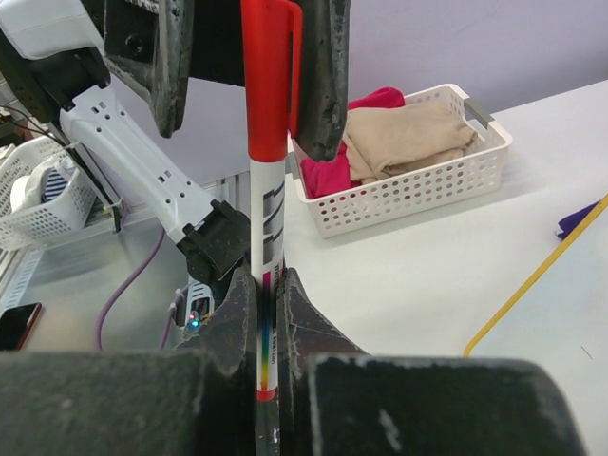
Is the spot at (x=406, y=204) less than 100 centimeters from the camera? Answer in JSON. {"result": true}
Is the spot at (x=553, y=21) less than 30 centimeters from the camera? Answer in JSON. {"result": false}
Is the spot at (x=88, y=290) less than 48 centimeters from the camera? Answer in JSON. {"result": false}
Is the spot at (x=460, y=63) less than 120 centimeters from the camera? Answer in JSON. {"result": true}
Is the spot at (x=123, y=315) less than 200 centimeters from the camera? Answer in JSON. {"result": true}
Is the spot at (x=86, y=60) less than 97 centimeters from the camera? Answer in JSON. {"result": true}
What's the camera depth reading for the spot at (x=328, y=224)? (Unit: cm) Answer in JSON. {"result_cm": 61.1}
